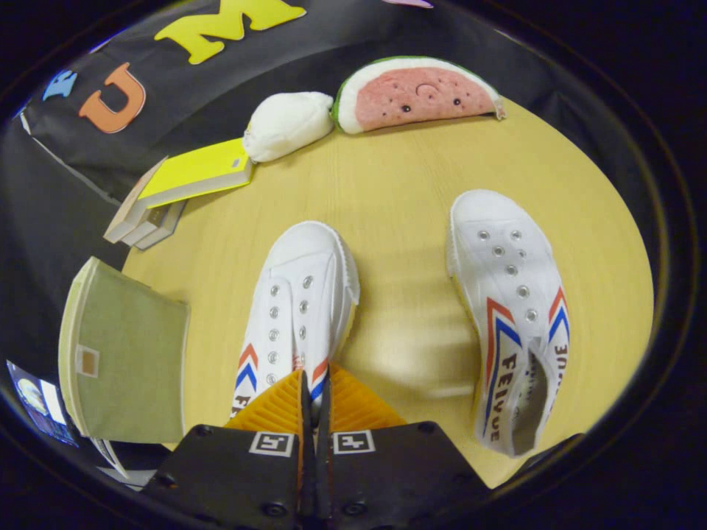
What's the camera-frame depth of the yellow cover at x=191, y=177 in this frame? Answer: approx. 36.5 cm
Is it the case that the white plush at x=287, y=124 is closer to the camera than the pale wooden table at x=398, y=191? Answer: no
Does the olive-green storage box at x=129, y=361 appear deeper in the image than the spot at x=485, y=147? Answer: no
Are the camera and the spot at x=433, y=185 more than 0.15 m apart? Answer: yes
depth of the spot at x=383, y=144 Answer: approx. 31.5 cm
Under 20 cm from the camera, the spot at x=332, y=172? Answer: no
